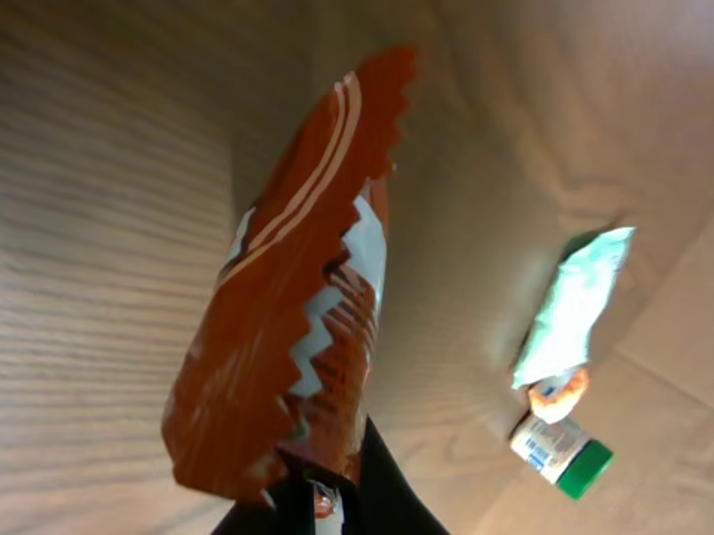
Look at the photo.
Input: depth of the point at (533,254) relative to the point at (170,314), how much more
[centimeters] A rough figure will do. Answer in JSON.
Output: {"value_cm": 19}
Input: depth of the point at (546,292) relative to the point at (545,46), how much more
[centimeters] A rough figure will do. Answer in JSON.
Output: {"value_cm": 18}
Input: depth of the point at (455,309) relative to the point at (442,247), how much more
[centimeters] A rough figure will do. Answer in JSON.
Output: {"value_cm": 5}
Input: Need depth of the point at (696,187) from the camera. [centimeters] A rough figure will do. Answer in JSON.
Output: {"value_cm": 56}
Input: How far off is the point at (546,292) from the point at (170,314) in centimeters? A rough figure will do. Answer in JSON.
Output: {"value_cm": 32}
